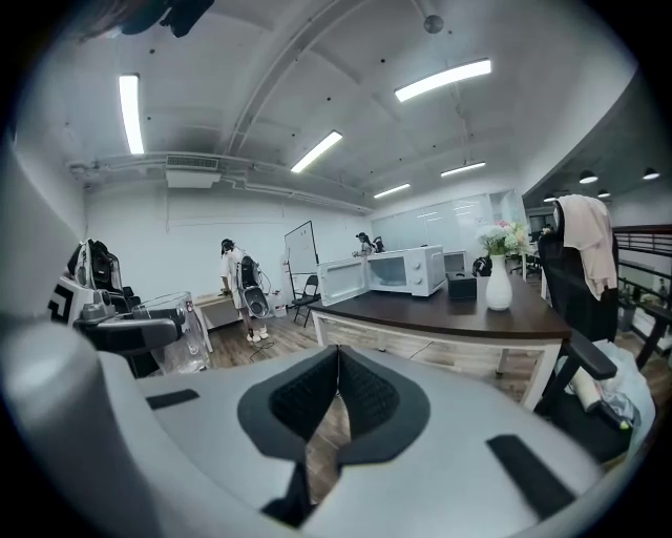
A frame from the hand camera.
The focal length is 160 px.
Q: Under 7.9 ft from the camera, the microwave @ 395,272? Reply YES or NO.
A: YES
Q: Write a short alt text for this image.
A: Wide-angle gripper view of a bright workspace with a microwave and a flower vase on a table.
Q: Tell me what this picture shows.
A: A fisheye view past a gripper shows a white-walled room with a dark-topped table holding an open white microwave and a vase of flowers, an office chair to the right, and people in the background.
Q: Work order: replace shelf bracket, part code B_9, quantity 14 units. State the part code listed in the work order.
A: The part code is B_9.
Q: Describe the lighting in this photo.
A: The room is evenly lit by bright white tube-style lights on the ceiling.
